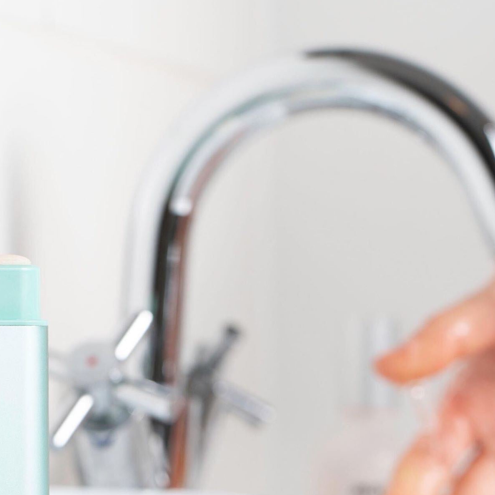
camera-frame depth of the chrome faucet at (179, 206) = 0.809 m.
